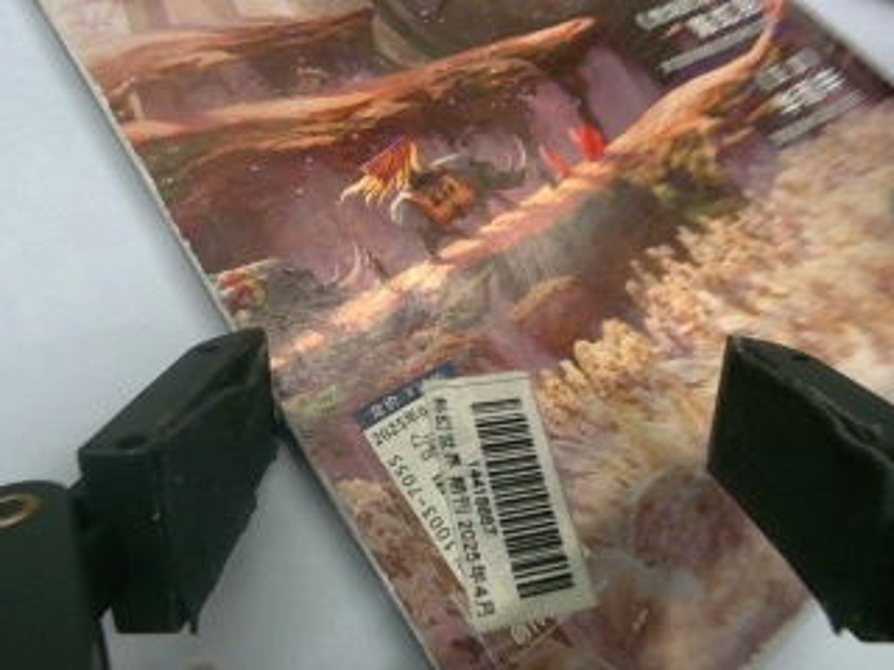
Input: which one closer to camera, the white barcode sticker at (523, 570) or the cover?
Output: That would be the white barcode sticker.
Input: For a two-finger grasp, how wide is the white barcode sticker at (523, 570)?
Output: That'd be about 0.7 inches.
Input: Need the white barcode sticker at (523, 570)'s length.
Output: 1.5 inches.
